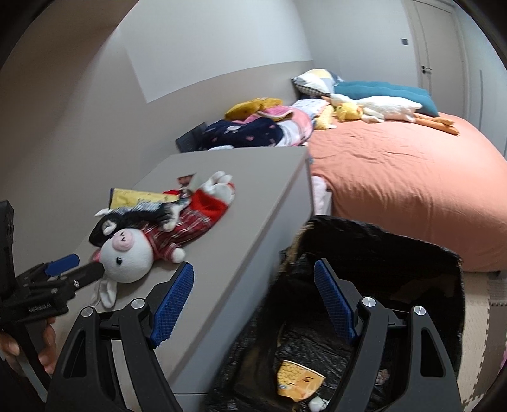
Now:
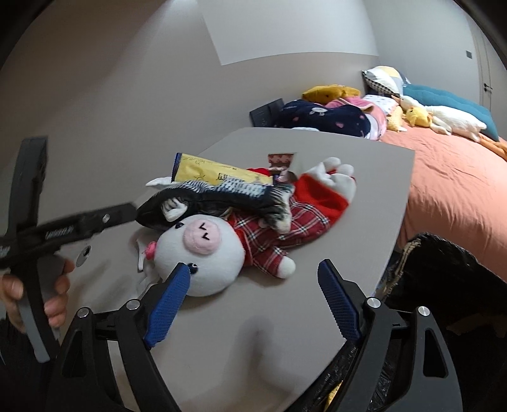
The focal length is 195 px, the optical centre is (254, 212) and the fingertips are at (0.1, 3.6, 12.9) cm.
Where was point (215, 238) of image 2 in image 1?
[129, 239]
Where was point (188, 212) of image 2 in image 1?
[117, 228]
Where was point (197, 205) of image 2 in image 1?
[122, 222]
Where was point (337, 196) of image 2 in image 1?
[216, 201]
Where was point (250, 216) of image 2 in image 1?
[154, 224]
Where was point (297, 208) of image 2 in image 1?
[188, 214]
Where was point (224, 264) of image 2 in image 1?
[137, 256]
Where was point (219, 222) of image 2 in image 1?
[134, 231]
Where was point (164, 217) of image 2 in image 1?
[103, 233]
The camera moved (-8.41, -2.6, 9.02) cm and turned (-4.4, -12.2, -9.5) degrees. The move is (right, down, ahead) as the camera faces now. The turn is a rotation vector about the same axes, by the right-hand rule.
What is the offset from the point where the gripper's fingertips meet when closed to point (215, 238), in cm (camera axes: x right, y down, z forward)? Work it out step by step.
Match in image 1: (129, 239)
Lens distortion: too large to triangulate
Estimated depth: about 15.1 cm
Right of the camera = (x - centre x) * depth / focal length = (215 - 254) * 15.1 / 195 = -3.0 cm
Down from the camera = (y - centre y) * depth / focal length = (238 - 212) * 15.1 / 195 = 2.0 cm
Offset = (right, down, depth) - fingertips = (-3.0, 2.0, 15.1) - (0.1, 3.6, 12.9) = (-3.1, -1.6, 2.2) cm
Would the fingertips close on that exact spot? no
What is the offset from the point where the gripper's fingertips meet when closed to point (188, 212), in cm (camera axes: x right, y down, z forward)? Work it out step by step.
Match in image 1: (117, 228)
Lens distortion: too large to triangulate
Estimated depth: about 18.4 cm
Right of the camera: about -6.5 cm
Down from the camera: about 0.0 cm
Offset = (right, down, depth) - fingertips = (-6.5, 0.0, 18.4) - (0.1, 3.6, 12.9) = (-6.6, -3.6, 5.5) cm
Would the fingertips close on that exact spot? no
